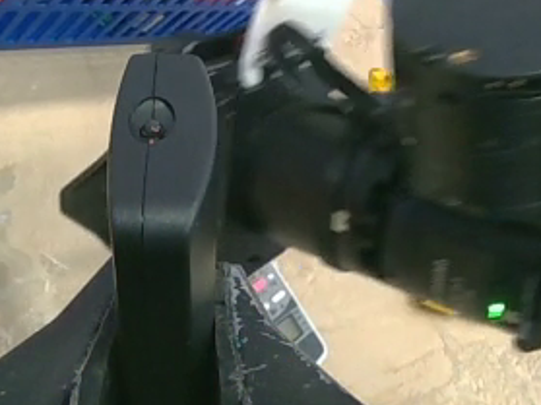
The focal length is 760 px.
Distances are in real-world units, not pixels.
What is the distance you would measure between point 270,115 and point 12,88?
24.6 cm

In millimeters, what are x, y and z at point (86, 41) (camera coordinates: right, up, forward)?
(-123, 107, 491)

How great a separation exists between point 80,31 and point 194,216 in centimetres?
42.2

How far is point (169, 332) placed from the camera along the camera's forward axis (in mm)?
96

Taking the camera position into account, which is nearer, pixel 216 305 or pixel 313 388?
pixel 313 388

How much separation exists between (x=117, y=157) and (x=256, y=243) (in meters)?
0.203

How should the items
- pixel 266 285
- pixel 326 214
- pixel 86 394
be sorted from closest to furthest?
pixel 86 394 → pixel 326 214 → pixel 266 285

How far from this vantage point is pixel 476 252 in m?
0.234

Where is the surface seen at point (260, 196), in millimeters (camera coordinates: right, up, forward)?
(-4, 2, 266)

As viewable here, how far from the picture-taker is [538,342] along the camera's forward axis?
0.809 feet

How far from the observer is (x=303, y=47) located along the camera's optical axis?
268 mm

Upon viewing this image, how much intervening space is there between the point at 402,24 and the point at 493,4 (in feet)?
0.074

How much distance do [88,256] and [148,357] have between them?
0.345 m

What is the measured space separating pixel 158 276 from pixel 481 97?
0.116 m

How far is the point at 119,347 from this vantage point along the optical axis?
100 mm

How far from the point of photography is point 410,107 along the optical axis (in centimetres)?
20.0

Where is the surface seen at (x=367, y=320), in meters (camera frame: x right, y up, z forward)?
(0.071, -0.087, 0.573)

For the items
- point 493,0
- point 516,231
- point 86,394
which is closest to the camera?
point 86,394

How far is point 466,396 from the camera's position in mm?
613

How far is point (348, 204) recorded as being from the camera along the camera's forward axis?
25.1cm

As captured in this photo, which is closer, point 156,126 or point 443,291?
point 156,126

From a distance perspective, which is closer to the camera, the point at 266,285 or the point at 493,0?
the point at 493,0

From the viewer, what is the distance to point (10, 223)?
1.340ft
